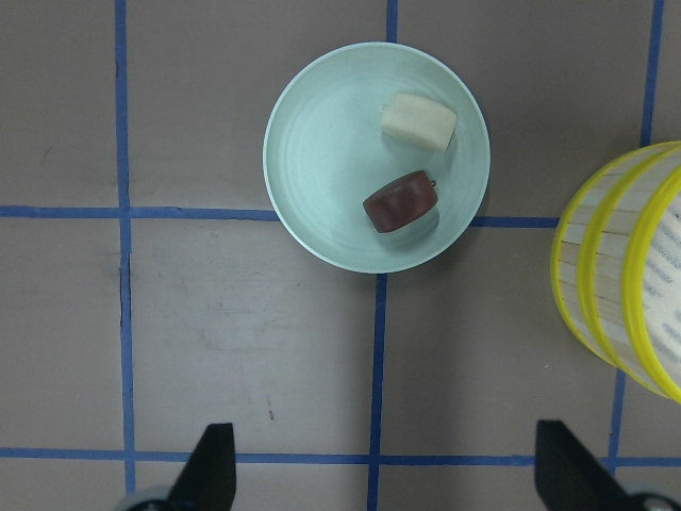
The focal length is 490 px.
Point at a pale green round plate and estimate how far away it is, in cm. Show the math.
Position in the image: (330, 157)
Edges: (376, 43), (376, 273)
Size in the image = 273 - 43 = 230 px
Physical size ≈ 19.8 cm
Distance = focal length * physical size / size in the image = 490 * 19.8 / 230 = 42.2 cm
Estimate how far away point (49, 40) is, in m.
0.435
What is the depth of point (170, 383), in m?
0.475
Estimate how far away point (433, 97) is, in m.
0.444
